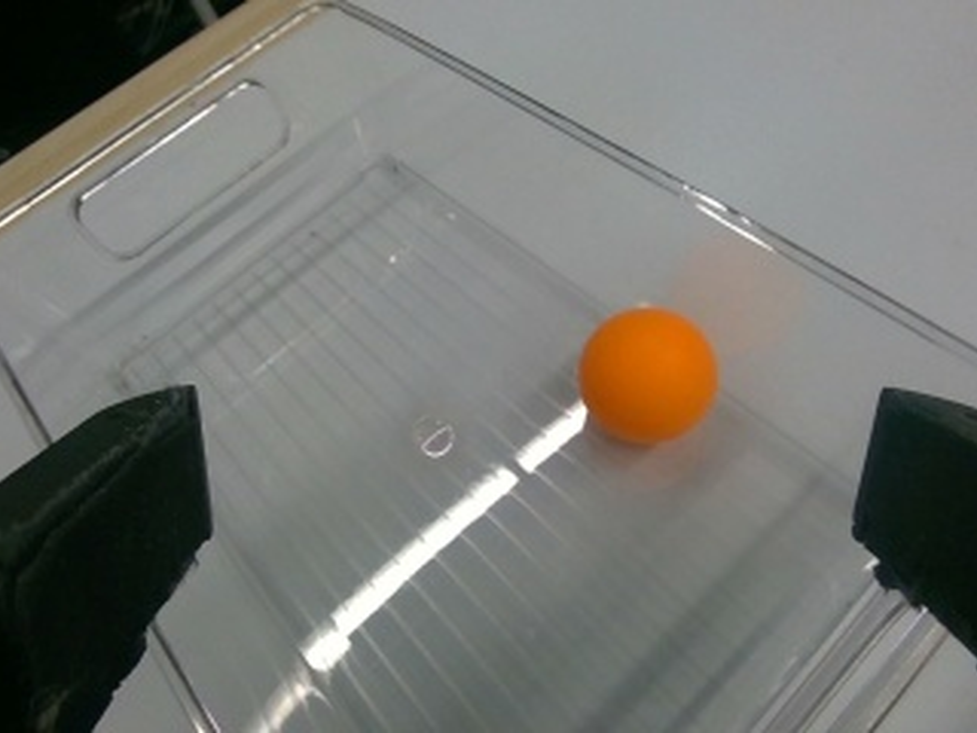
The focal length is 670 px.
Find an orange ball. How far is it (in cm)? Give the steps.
Pixel: (645, 374)
Edge pixels: (578, 375), (715, 375)
Apparent size = 715 - 578 = 137 px
True size ~ 3.9 cm
Distance from the camera = focal length * true size / apparent size = 670 * 3.9 / 137 = 19.1 cm
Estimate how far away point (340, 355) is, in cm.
25.7
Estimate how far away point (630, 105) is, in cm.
29.6
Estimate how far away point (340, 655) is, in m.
0.203
